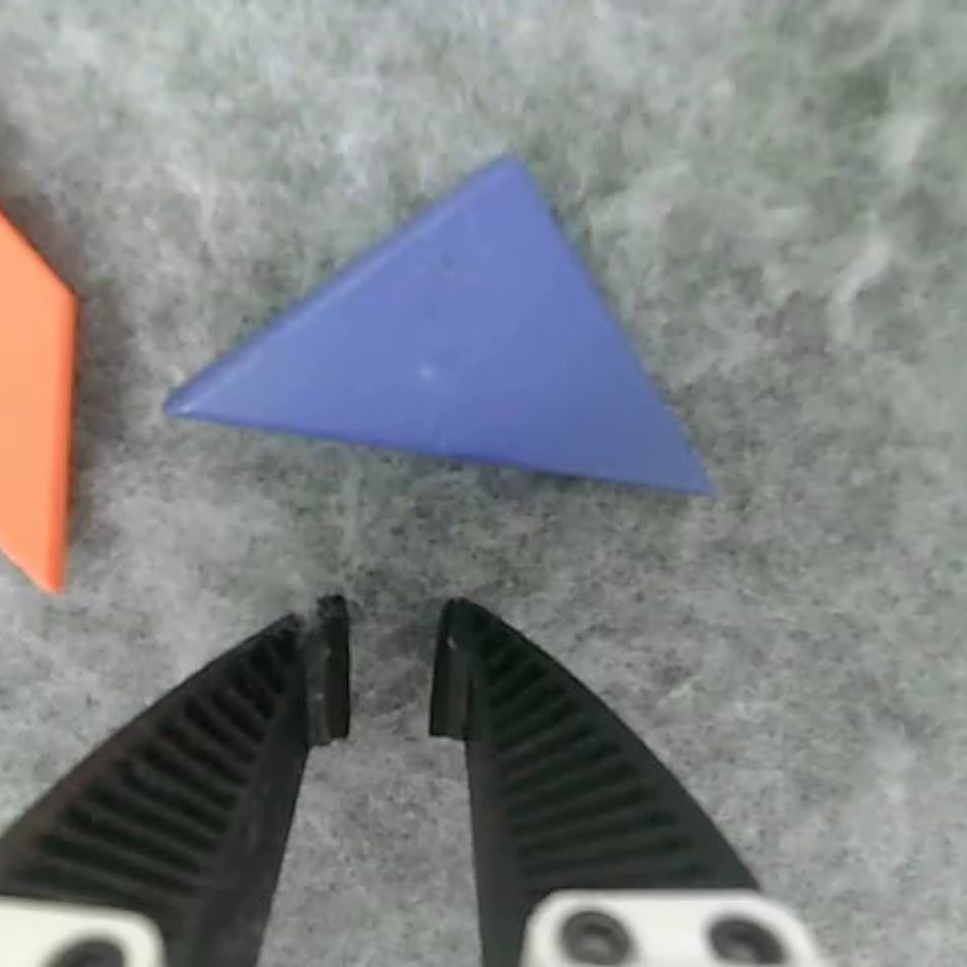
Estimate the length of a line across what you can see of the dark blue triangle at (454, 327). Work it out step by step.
Real span ≈ 3.1 cm
Opposite edges: (436, 454), (478, 171)
Span in the image = √((478 - 436)² + (454 - 171)²) = 286 px
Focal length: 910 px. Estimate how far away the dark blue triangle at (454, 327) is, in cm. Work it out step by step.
Depth = focal length × real span / span in the image = 910 × 3.1 / 286 = 9.9 cm
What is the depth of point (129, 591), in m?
0.119
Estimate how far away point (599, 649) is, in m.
0.127
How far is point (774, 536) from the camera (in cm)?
12.4
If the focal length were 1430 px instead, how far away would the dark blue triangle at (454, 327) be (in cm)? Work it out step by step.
Depth = focal length × real span / span in the image = 1430 × 3.1 / 286 = 15.5 cm
